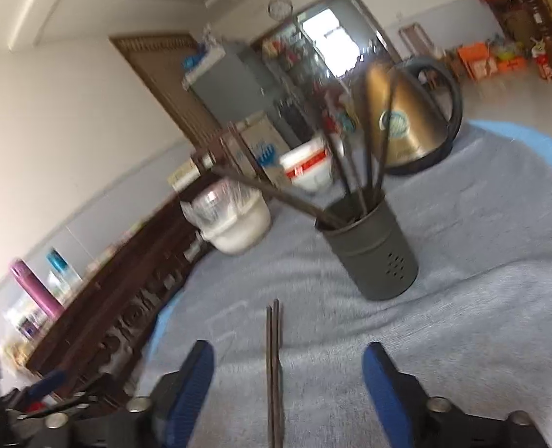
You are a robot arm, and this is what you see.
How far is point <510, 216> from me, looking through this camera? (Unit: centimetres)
26.2 centimetres

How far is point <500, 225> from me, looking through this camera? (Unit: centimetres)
26.3 centimetres

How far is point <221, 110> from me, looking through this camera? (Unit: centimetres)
304.8 centimetres

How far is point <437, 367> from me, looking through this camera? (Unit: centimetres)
19.0 centimetres

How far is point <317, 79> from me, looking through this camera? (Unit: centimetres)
425.0 centimetres

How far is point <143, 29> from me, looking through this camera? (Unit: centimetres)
273.0 centimetres

